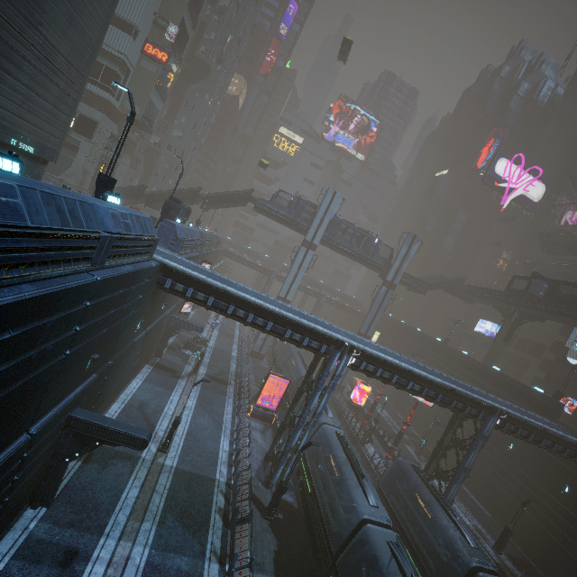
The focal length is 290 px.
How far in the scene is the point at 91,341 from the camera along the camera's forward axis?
11438mm

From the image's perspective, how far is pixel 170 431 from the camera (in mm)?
19219

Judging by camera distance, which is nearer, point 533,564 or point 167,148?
point 533,564

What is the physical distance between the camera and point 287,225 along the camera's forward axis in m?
44.7

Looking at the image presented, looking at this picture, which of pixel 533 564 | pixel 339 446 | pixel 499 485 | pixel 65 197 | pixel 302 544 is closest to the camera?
pixel 65 197

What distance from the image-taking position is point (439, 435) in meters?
40.8

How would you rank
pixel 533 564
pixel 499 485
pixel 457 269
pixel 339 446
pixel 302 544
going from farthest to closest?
1. pixel 457 269
2. pixel 499 485
3. pixel 533 564
4. pixel 339 446
5. pixel 302 544

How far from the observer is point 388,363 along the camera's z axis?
20.0m

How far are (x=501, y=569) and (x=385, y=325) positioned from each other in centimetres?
4365

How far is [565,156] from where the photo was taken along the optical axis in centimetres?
5838

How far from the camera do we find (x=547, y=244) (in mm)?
54656

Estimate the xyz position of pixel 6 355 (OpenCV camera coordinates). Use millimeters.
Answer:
(-6527, 1556, 6684)

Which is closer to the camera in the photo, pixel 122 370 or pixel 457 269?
pixel 122 370

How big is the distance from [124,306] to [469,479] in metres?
42.5

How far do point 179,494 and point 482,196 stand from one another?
90296mm

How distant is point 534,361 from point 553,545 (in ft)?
98.3

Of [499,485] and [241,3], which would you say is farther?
[241,3]

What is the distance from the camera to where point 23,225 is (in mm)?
6203

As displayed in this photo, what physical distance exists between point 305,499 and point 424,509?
7917mm

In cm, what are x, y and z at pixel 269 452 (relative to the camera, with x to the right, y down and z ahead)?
(-154, 1299, 2291)

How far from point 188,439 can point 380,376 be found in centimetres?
1496

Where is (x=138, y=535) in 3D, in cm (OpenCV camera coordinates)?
(-734, 1205, 1410)

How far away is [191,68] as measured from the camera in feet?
184
